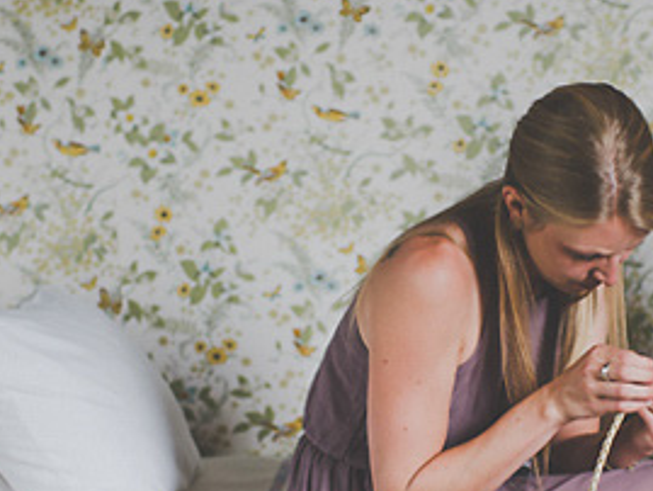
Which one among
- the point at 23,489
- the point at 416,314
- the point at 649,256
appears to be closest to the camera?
the point at 416,314

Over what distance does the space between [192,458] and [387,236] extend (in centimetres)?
58

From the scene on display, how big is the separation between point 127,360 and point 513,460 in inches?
33.7

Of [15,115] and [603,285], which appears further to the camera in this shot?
[15,115]

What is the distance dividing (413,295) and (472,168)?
1.01 m

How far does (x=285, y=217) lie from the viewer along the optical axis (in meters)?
2.58

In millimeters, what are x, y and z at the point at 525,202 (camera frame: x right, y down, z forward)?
(247, -53, 1601)

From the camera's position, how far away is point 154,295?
2.62 m

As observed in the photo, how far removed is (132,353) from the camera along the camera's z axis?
2236mm

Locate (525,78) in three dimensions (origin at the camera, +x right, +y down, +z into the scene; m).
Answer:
(0.38, -0.32, 2.50)

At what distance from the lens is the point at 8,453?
1.88m

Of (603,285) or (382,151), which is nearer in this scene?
(603,285)

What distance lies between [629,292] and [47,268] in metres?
1.16

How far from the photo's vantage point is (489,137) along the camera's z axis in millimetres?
2520

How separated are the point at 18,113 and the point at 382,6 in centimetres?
75

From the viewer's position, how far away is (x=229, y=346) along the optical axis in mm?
2614

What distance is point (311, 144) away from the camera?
257cm

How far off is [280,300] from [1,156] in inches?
24.5

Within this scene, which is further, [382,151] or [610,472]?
[382,151]

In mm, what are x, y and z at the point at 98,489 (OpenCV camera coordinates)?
(-326, 351, 1886)

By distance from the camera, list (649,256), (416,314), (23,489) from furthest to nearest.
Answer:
(649,256)
(23,489)
(416,314)

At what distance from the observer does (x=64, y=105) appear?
8.63 feet

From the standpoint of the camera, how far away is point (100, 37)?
2.61 m
